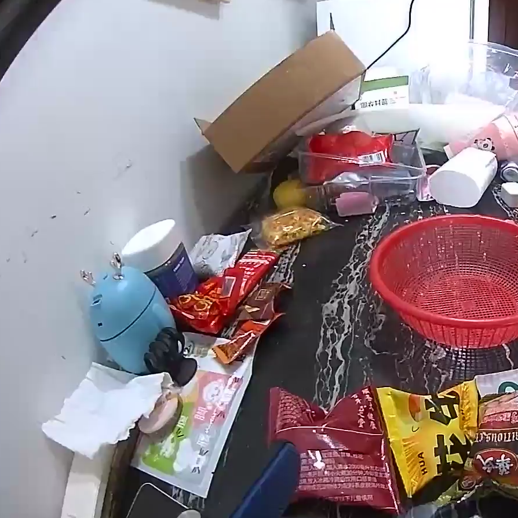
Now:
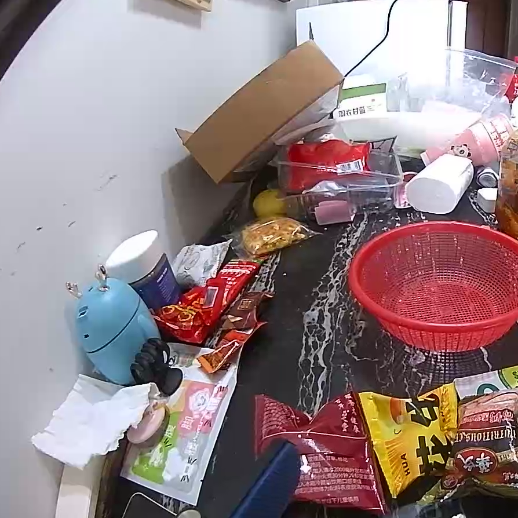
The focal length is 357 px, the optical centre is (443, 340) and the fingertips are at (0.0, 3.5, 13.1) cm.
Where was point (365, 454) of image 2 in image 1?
[381, 451]
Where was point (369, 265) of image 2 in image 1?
[391, 258]
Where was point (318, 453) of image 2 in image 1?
[333, 449]
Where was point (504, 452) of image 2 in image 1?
out of view
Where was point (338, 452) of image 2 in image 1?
[353, 449]
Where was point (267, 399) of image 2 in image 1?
[283, 392]
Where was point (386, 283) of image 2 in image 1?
[407, 276]
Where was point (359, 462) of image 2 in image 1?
[375, 460]
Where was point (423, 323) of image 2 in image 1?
[445, 318]
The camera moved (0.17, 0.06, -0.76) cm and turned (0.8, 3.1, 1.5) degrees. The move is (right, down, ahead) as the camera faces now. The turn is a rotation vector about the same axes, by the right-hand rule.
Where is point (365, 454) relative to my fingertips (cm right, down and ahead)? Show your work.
Match in image 1: (381, 451)
Lens distortion: small
With the camera's turn undone = (381, 451) rotated by (-0.8, -3.1, -1.5) degrees = (364, 460)
Shift in y = 460 - 454 = 6 px, too small to triangulate
Depth by eye: about 21.9 cm
Right of the camera: about -5.0 cm
Down from the camera: about 7.4 cm
From the fingertips = (right, down, depth) - fingertips = (-5.0, 7.4, 21.9) - (0.0, 3.5, 13.1) = (-5.0, 3.9, 8.8) cm
Between the fingers? no
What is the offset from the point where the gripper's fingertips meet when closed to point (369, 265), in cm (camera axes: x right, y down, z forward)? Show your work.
Match in image 1: (391, 258)
Lens distortion: small
With the camera's turn undone = (391, 258) rotated by (-0.8, -3.1, -1.5) degrees = (369, 264)
Shift in y = 264 - 265 = -1 px, too small to triangulate
Depth by eye: about 33.8 cm
Right of the camera: about -7.2 cm
Down from the camera: about -7.3 cm
From the fingertips = (right, down, depth) - fingertips = (-7.2, -7.3, 33.8) - (0.0, 3.5, 13.1) = (-7.2, -10.8, 20.7) cm
Between the fingers? no
